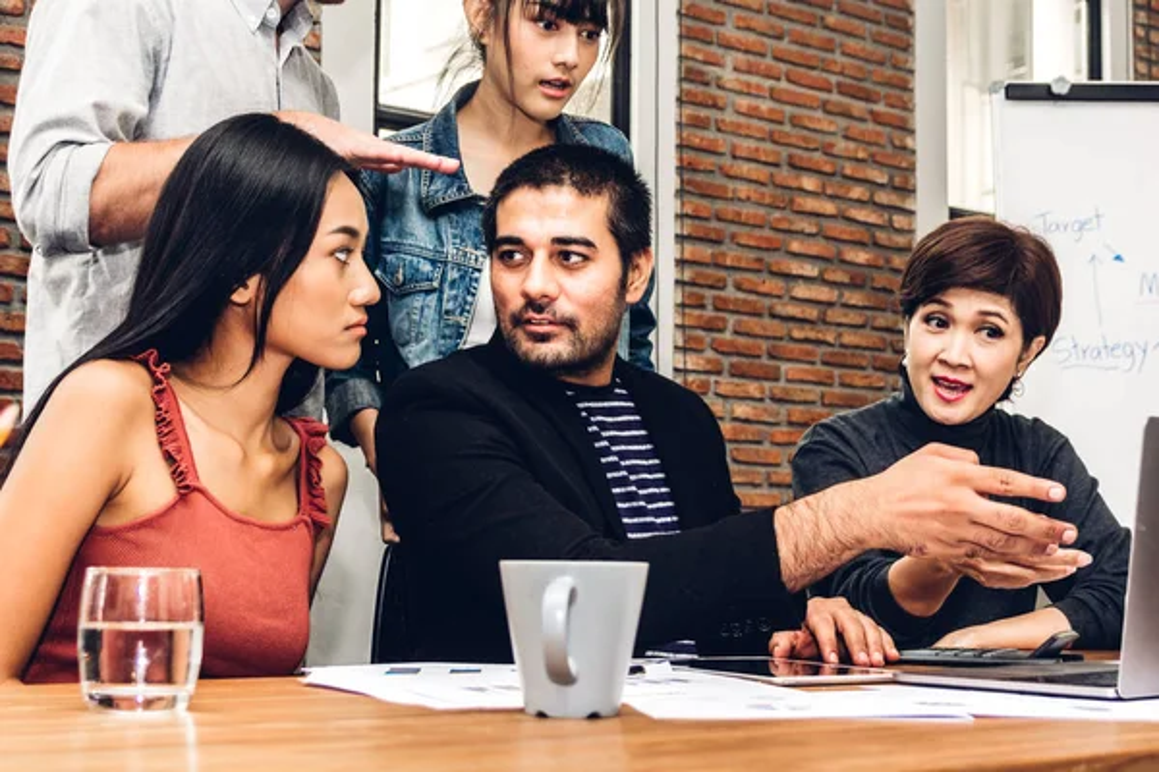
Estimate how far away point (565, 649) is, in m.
0.889
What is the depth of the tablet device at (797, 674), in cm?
123.3
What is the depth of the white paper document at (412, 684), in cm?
108.3
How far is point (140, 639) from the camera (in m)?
0.938
